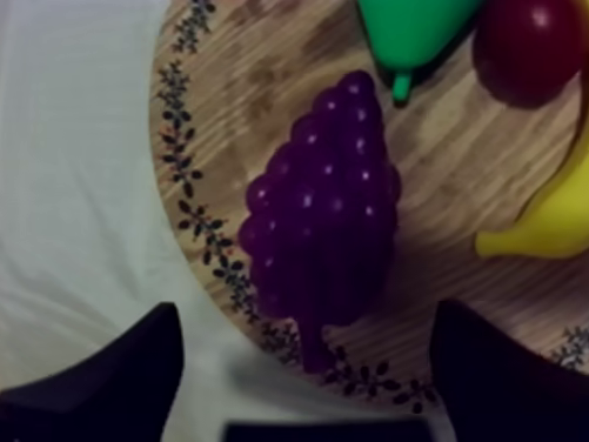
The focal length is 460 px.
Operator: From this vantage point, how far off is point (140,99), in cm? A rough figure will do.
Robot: The depth is 28 cm.
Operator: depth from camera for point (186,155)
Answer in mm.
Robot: Somewhere near 261 mm.
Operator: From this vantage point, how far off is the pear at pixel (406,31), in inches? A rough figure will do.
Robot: 7 in, roughly.
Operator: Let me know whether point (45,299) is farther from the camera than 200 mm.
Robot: yes
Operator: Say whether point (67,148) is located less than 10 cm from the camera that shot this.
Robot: no
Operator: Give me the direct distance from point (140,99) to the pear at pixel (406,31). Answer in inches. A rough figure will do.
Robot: Best guess: 7 in.
